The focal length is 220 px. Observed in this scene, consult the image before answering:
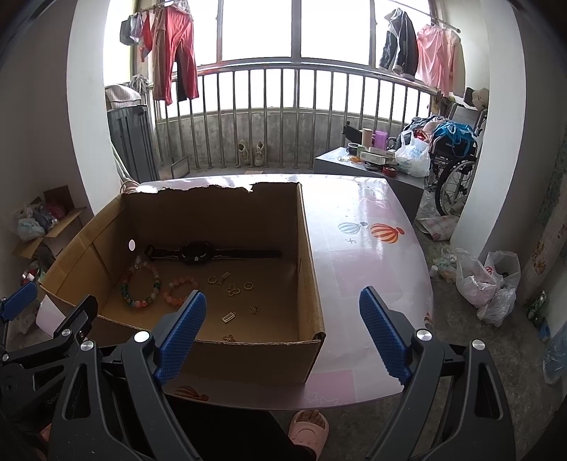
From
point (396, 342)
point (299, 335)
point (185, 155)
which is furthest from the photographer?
point (185, 155)

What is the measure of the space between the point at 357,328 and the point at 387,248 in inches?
6.98

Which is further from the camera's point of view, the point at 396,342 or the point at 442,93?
the point at 442,93

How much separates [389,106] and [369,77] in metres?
0.337

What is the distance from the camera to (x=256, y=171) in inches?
77.32

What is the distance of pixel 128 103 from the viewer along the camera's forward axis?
51.30 inches

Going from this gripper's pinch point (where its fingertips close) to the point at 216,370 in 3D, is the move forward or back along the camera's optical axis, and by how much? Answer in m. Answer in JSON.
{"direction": "forward", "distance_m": 0.024}

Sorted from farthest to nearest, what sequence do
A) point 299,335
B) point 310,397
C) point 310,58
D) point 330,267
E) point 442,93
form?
point 310,58 > point 442,93 > point 330,267 > point 299,335 > point 310,397

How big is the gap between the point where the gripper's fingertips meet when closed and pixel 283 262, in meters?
0.192

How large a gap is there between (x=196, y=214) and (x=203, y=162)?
2007mm

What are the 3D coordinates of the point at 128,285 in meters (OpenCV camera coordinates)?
(-0.235, 0.079, 0.269)

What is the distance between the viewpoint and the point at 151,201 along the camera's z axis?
0.295 metres

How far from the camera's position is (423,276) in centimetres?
29.6

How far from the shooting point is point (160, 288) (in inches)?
10.64

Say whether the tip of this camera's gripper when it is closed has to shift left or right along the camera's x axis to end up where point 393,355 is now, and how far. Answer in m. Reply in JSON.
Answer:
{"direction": "right", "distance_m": 0.042}

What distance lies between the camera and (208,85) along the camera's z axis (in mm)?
1581

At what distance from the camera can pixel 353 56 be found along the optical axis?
4.788 ft

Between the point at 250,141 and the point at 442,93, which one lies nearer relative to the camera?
the point at 442,93

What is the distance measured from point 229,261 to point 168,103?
144.6cm

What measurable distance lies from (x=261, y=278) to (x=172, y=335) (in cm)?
22.5

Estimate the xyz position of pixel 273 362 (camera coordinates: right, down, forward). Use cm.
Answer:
(-0.6, 9.1, 13.6)

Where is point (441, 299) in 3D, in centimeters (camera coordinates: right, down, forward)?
(74.3, 29.9, 77.8)

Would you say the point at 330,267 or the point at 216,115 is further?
the point at 216,115

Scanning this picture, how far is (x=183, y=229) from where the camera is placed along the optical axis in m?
0.323

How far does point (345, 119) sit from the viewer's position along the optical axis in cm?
172.7

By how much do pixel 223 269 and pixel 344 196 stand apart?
34.5 cm

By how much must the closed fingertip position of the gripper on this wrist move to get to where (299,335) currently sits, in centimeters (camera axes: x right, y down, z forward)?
(1.8, 6.9, 8.1)
